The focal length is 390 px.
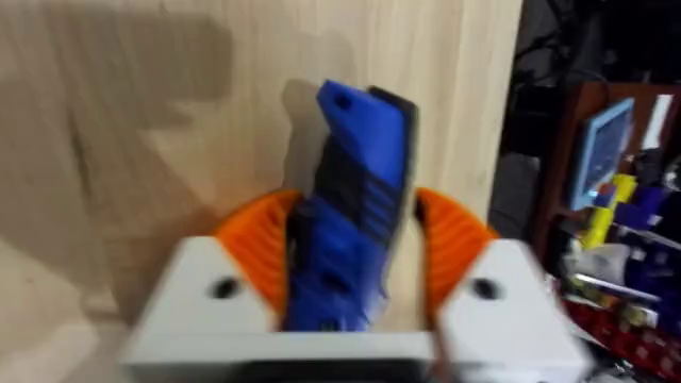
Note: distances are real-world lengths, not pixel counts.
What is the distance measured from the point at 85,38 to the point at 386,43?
147mm

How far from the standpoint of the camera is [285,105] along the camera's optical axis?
0.18 m

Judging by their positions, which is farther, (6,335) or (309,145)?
(309,145)

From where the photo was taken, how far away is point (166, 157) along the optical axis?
0.503 ft

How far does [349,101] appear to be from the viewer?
0.535 feet

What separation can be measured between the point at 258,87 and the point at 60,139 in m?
0.08

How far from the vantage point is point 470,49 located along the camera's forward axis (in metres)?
0.28

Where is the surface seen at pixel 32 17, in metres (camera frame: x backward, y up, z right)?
(-0.114, 0.049, -0.092)

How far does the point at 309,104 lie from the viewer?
19.4 cm

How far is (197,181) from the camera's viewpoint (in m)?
0.17

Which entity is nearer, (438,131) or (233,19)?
(233,19)

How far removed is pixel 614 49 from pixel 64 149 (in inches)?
90.66

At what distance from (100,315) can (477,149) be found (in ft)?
0.96

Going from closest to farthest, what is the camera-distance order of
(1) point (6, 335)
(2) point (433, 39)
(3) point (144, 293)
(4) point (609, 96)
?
1. (1) point (6, 335)
2. (3) point (144, 293)
3. (2) point (433, 39)
4. (4) point (609, 96)

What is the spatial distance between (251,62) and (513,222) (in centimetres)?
264.4

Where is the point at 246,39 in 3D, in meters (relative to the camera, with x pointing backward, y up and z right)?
(-0.161, 0.061, -0.041)

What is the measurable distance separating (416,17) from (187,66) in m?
0.14

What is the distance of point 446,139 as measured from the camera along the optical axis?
0.30 meters

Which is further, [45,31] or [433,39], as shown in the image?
[433,39]

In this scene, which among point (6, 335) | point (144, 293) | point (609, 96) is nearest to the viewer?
point (6, 335)

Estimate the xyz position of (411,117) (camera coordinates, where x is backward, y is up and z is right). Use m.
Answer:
(-0.164, 0.029, 0.028)

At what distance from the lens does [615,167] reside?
1084 millimetres

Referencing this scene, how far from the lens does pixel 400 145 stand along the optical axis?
0.16 m
